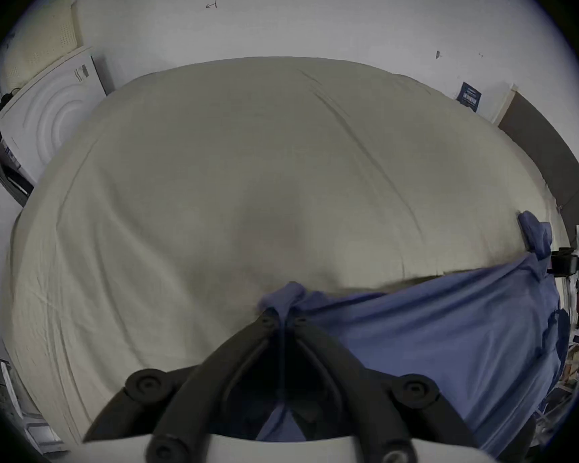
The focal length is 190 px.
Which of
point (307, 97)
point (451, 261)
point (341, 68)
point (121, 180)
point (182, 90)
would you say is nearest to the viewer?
point (451, 261)

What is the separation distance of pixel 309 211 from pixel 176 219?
0.109 m

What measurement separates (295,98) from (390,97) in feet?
0.774

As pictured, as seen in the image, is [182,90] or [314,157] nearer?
[314,157]

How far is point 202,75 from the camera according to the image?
360 millimetres

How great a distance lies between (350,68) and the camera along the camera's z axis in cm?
43.6

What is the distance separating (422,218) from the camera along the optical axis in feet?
0.491

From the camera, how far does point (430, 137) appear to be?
234mm

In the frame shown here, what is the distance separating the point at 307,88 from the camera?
0.283 meters

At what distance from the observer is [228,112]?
0.225m

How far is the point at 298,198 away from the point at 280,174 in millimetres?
31

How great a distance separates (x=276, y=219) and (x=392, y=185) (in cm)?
12.0

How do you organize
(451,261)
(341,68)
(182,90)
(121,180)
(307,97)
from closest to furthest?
(451,261) < (121,180) < (307,97) < (182,90) < (341,68)

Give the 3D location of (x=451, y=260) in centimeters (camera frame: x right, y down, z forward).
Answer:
(15.2, 2.7, 13.4)

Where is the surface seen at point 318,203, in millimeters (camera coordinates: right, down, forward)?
(23, -22, 150)

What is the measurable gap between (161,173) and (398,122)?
341 mm

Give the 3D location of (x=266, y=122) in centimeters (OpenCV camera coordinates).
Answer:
(-2.7, -13.5, 20.9)

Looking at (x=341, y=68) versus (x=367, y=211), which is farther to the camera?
(x=341, y=68)

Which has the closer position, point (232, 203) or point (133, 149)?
point (232, 203)

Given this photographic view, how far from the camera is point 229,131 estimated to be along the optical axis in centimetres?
19.7

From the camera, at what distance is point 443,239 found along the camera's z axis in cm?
14.1

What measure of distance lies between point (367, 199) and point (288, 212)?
0.231 ft

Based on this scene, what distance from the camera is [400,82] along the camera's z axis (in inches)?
17.38
